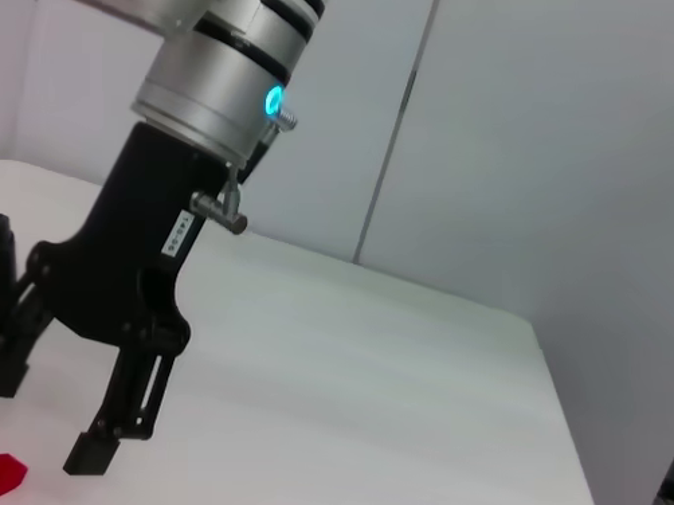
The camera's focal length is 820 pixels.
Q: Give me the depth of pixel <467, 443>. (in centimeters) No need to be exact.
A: about 57 cm
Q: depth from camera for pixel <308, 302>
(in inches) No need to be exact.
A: about 29 in
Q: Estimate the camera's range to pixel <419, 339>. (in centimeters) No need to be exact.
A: about 72 cm
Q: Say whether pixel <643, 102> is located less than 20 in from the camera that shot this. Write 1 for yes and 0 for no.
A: 0
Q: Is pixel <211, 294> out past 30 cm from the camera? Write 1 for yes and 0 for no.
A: 1
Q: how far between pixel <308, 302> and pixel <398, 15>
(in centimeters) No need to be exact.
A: about 29 cm
